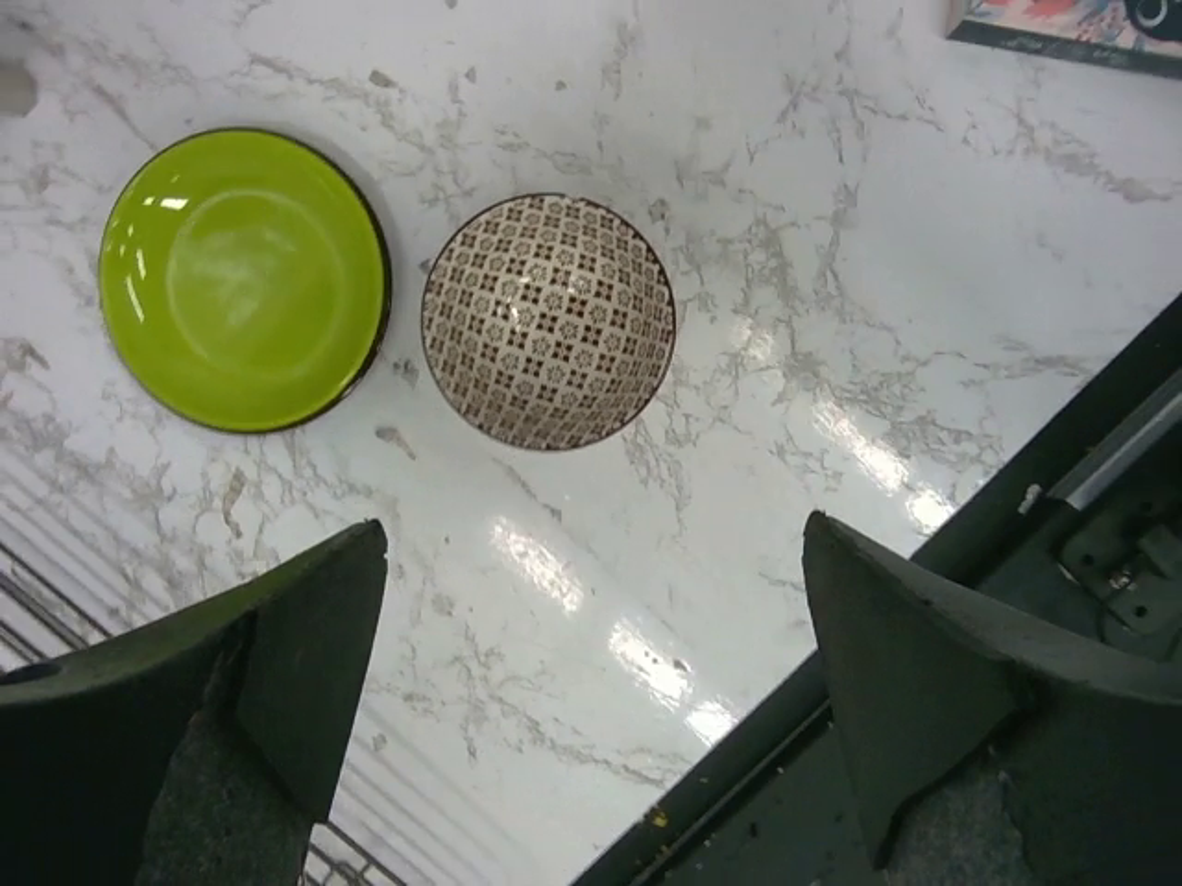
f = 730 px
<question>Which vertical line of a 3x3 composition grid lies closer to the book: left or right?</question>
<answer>right</answer>
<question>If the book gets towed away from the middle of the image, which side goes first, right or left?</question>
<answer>right</answer>
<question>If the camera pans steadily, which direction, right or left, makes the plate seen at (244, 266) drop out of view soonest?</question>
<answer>right</answer>
